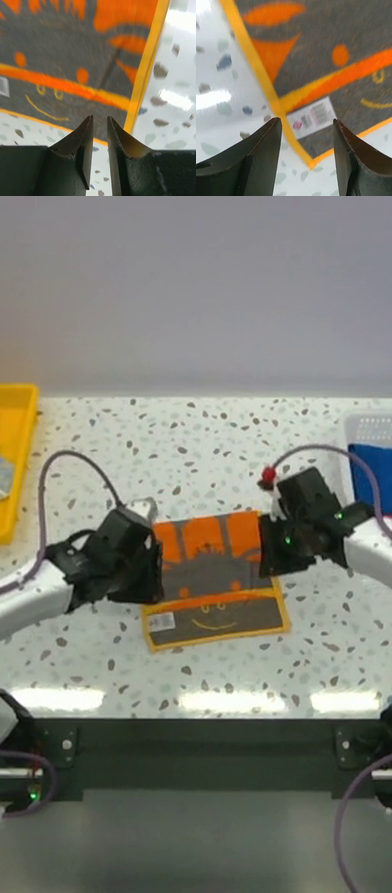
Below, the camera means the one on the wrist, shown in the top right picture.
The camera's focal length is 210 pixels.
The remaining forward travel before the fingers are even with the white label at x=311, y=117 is 4.2 cm.
